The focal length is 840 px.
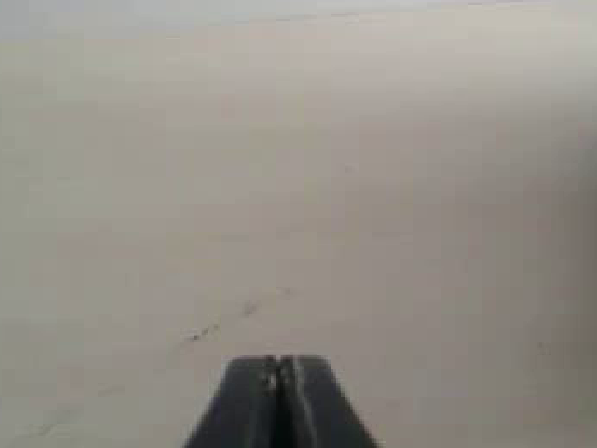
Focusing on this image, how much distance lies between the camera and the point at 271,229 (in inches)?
17.65

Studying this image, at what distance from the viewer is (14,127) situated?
0.555m

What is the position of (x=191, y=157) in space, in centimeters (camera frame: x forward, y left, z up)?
(51.3, 6.6, 4.1)

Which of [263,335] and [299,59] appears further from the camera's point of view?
[299,59]

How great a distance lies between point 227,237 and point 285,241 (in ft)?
0.103

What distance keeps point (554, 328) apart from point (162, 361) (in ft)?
0.569

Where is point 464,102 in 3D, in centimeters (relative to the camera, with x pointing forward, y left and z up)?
(55.2, -10.8, 8.0)

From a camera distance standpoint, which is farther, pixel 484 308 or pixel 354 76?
pixel 354 76

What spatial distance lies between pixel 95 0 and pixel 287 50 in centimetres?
16.5

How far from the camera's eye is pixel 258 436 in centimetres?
9.3

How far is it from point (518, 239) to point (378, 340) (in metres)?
0.103

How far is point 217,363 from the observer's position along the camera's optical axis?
37.1cm

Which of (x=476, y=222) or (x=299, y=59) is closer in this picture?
(x=476, y=222)

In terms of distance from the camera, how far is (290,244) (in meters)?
0.436

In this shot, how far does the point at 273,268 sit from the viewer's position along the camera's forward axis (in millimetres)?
421

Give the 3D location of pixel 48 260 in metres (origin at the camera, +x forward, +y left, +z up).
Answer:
(0.437, 0.130, -0.019)

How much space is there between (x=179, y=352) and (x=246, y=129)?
20.1cm

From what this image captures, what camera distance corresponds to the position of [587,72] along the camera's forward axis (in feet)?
1.882

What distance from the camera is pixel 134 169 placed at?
505 millimetres

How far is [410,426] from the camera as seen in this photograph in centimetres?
33.7

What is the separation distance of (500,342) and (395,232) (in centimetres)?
9.1
